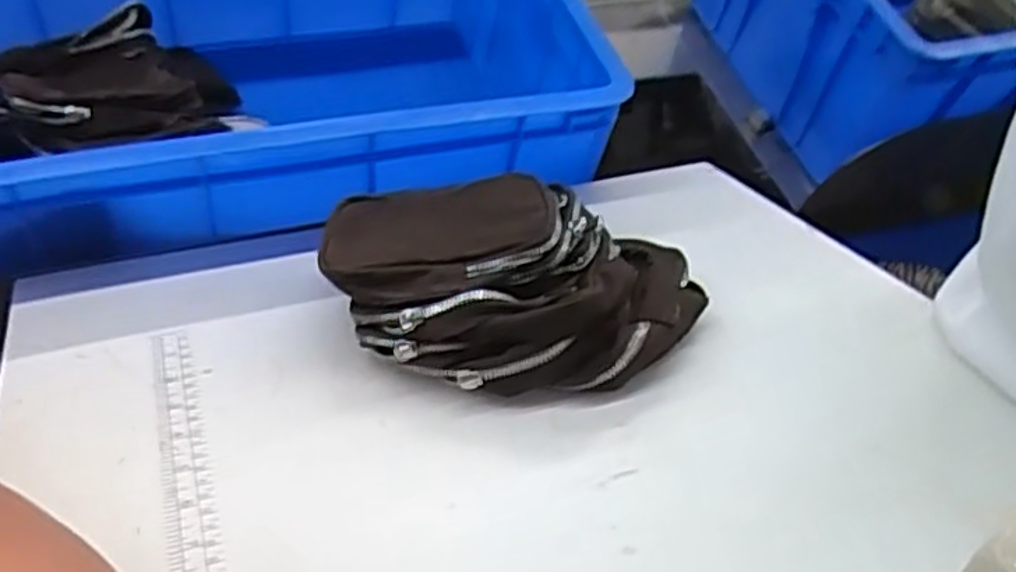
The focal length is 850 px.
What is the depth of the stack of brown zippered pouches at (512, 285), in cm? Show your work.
Opposite edges: (323, 275), (685, 255)
True span ≈ 21.0 cm
Span in pixels = √((685 − 323)² + (275 − 255)²) = 363 px
Depth = focal length × true span / span in pixels = 850 × 21.0 / 363 = 49.2 cm
